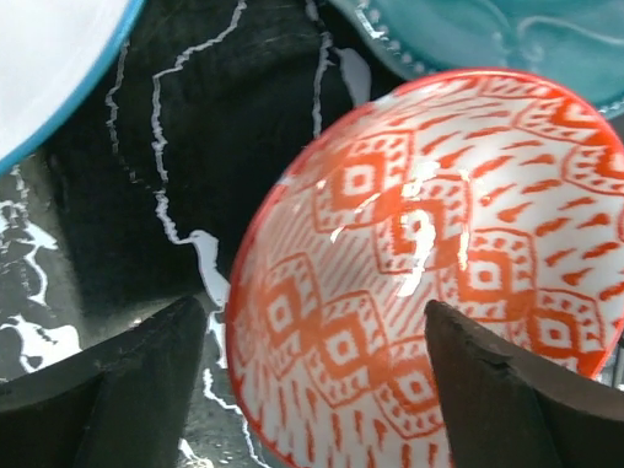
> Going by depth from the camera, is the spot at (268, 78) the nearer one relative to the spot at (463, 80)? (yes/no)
No
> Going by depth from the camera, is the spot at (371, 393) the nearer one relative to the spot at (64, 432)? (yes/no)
No
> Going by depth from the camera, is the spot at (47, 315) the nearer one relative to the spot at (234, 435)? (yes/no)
Yes
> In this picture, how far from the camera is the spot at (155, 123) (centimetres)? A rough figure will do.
14 cm
